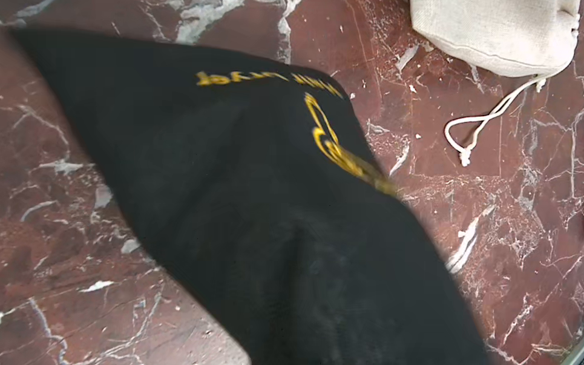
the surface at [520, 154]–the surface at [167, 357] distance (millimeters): 381
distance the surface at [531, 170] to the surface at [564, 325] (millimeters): 180
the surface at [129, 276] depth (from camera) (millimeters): 264
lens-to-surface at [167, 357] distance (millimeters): 272
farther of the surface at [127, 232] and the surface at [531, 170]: surface at [531, 170]
